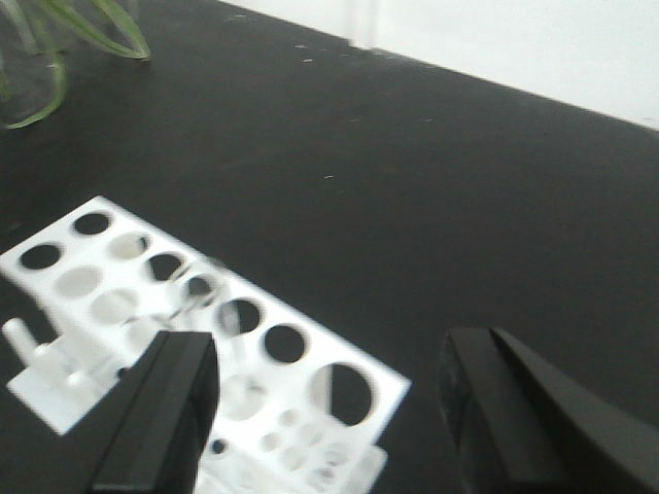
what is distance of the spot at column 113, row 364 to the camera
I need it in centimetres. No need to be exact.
32 cm

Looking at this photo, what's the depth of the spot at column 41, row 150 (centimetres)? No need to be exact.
51 cm

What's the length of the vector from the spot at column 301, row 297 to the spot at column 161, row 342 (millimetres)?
291 mm

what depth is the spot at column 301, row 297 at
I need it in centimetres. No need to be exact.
39 cm

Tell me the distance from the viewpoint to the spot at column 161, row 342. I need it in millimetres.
103 mm

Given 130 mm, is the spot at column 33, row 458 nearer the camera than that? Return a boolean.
False

